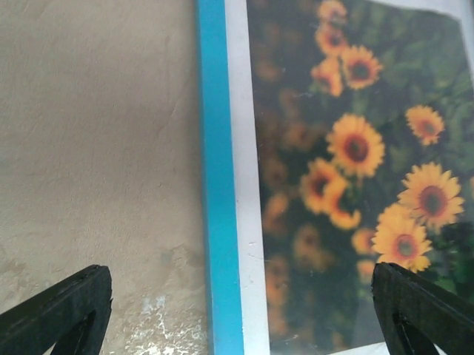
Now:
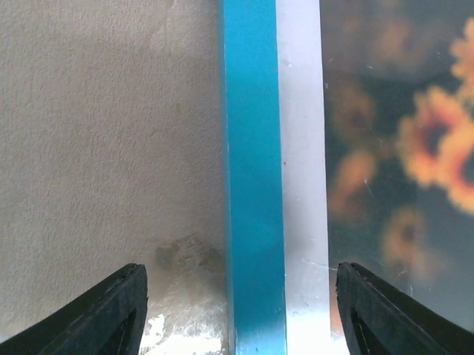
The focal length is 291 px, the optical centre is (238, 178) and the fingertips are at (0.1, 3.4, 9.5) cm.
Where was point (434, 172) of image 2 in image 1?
[321, 205]
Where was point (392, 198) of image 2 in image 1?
[298, 220]
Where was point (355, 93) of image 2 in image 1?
[275, 162]
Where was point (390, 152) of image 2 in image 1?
[296, 194]
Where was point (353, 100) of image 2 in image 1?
[274, 166]
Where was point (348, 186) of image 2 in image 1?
[273, 213]
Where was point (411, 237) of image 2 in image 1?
[310, 242]
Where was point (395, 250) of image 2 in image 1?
[302, 250]
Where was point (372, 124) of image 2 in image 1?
[285, 179]
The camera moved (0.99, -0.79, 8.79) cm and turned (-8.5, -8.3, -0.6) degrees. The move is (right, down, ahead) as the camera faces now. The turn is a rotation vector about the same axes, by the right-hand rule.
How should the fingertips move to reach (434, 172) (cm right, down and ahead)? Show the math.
Match in image 1: (321, 205)
Lens distortion: small
With the camera's turn undone = (321, 205) rotated by (8.5, 8.3, 0.6) degrees = (369, 163)
Parallax in x = 369 - 434 = -65 px
Pixels from centre = 369 - 238 = 131 px
Depth = (focal length · move right - pixels from centre · move ahead) / parallax = (291 · 0.99 - 131 · 8.79) / (-65) = (288.09 - 1151.49) / (-65) = -863.4 / (-65) = 13.3 cm
Right of the camera = (x - centre x) · depth / focal length = (434 - 238) · 13.3 / 291 = 9.0 cm
Down from the camera = (y - centre y) · depth / focal length = (172 - 178) · 13.3 / 291 = -0.3 cm
From the fingertips = (right, down, depth) - fingertips = (9.0, -0.3, 13.3) - (0.1, 3.4, 9.5) = (8.9, -3.7, 3.8) cm
Between the fingers? no
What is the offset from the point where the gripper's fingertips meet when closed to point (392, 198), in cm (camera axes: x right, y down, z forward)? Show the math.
Match in image 1: (298, 220)
Lens distortion: small
With the camera's turn undone = (298, 220) rotated by (8.5, 8.3, 0.6) degrees = (343, 178)
Parallax in x = 343 - 392 = -49 px
Pixels from centre = 343 - 238 = 105 px
Depth = (focal length · move right - pixels from centre · move ahead) / parallax = (291 · 0.99 - 105 · 8.79) / (-49) = (288.09 - 922.95) / (-49) = -634.86 / (-49) = 13.0 cm
Right of the camera = (x - centre x) · depth / focal length = (392 - 238) · 13.0 / 291 = 6.9 cm
Down from the camera = (y - centre y) · depth / focal length = (198 - 178) · 13.0 / 291 = 0.9 cm
From the fingertips = (right, down, depth) - fingertips = (6.9, 0.9, 13.0) - (0.1, 3.4, 9.5) = (6.8, -2.5, 3.5) cm
Between the fingers? no
